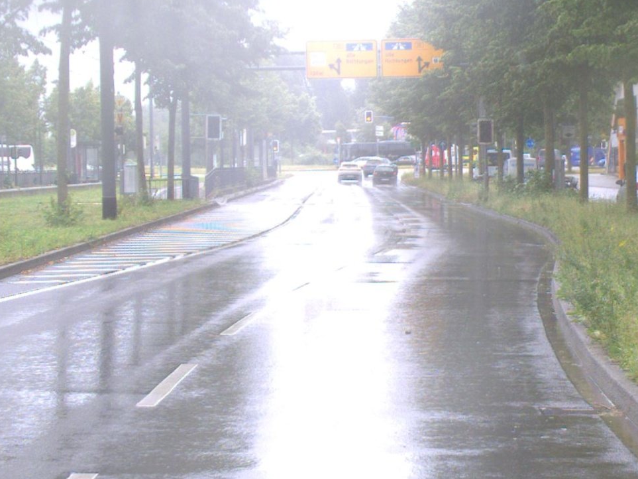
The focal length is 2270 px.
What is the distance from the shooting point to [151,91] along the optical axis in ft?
245

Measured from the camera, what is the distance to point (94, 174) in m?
47.9

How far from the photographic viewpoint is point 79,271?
99.4ft

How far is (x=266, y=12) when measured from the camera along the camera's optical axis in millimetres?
68529

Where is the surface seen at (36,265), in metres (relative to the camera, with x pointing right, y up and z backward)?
(-3.79, -0.34, -30.49)

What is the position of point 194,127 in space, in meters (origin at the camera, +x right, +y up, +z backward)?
(-4.27, 3.80, -77.91)

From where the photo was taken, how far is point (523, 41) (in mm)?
69112

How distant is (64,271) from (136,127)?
4478cm

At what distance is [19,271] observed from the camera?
2912 cm

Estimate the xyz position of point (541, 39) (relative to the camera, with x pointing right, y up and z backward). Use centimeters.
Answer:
(675, 602, -6861)

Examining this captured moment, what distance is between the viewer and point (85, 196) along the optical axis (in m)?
47.8

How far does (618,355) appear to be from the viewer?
54.6ft

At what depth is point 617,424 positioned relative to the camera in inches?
671
